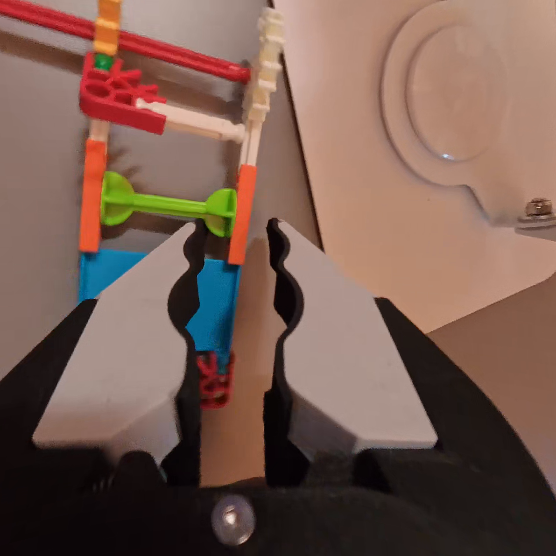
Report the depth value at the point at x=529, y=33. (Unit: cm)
The point at x=529, y=33 sits about 20.9 centimetres away.
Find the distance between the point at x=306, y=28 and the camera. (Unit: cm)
It's about 15.6 centimetres away.
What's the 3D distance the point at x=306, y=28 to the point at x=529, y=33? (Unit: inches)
Looks like 5.2 inches.
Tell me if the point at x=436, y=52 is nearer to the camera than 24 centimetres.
Yes
